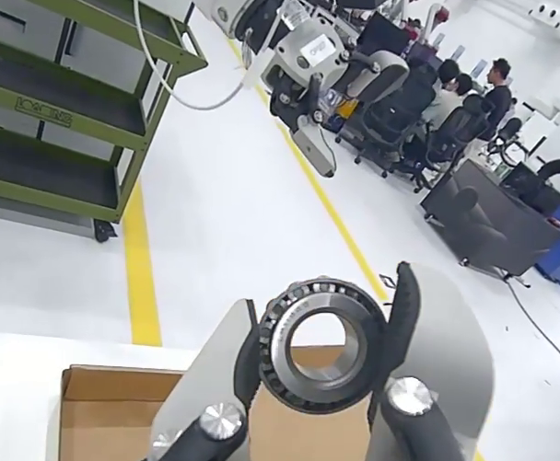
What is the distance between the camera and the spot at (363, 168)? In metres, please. ~3.94 metres
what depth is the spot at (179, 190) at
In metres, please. ~2.21 metres
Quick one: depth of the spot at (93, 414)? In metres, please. ~0.53 metres
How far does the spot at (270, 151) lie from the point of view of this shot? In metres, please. ~3.16 metres
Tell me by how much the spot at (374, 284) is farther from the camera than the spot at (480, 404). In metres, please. ~2.33 metres
